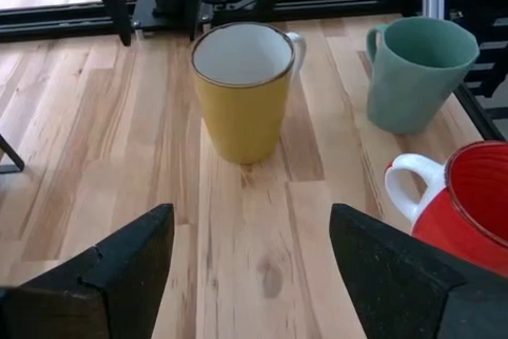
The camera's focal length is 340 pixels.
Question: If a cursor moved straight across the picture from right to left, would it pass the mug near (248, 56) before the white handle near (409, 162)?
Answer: No

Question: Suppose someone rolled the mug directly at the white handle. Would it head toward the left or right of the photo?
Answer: Right

